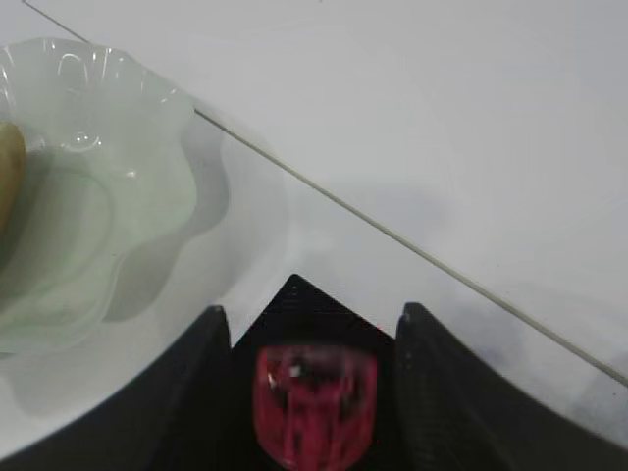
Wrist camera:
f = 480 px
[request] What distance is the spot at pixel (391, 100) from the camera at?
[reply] 35.3 cm.
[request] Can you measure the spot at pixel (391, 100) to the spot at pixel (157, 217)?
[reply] 18.5 cm.
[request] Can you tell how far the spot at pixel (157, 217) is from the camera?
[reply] 28.4 cm.
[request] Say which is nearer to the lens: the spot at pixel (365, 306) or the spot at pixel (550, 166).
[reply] The spot at pixel (365, 306).
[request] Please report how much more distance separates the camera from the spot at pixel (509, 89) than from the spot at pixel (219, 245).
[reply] 6.5 cm.
